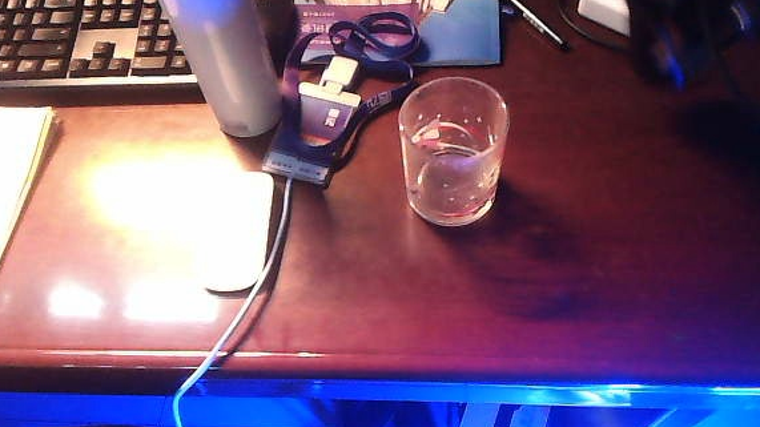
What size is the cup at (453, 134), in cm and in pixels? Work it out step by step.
Physical size ≈ 11.5 cm
Edges: (453, 77), (453, 225)
Size in the image = 225 − 77 = 148 px
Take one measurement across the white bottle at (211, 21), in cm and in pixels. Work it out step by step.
Physical size ≈ 6.3 cm
Edges: (178, 37), (253, 3)
Size in the image = √((253 − 178)² + (37 − 3)²) = 82 px
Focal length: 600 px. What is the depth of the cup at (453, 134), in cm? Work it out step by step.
Distance from the camera = focal length × physical size / size in the image = 600 × 11.5 / 148 = 46.6 cm
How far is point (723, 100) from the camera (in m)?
0.542
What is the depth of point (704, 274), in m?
0.459
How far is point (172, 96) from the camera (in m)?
0.585
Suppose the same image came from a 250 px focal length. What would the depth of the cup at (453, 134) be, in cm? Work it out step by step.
Distance from the camera = focal length × physical size / size in the image = 250 × 11.5 / 148 = 19.4 cm
